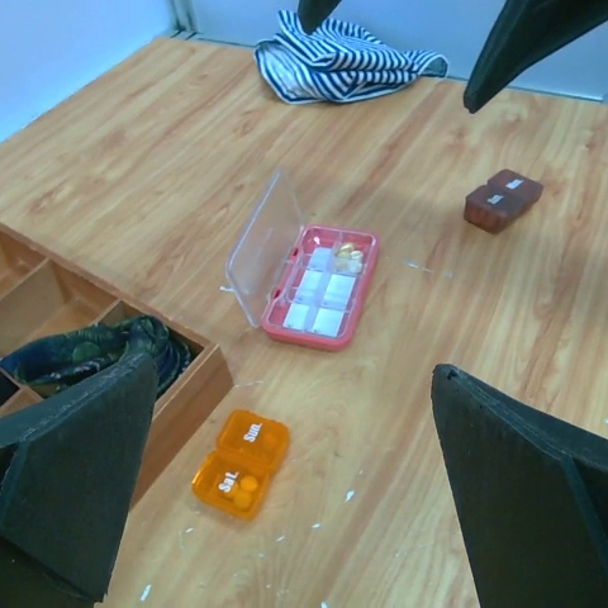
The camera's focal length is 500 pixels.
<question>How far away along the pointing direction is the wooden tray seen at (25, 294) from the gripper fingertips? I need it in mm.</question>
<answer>164 millimetres ahead.</answer>
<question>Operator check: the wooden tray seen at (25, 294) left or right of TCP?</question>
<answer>left</answer>
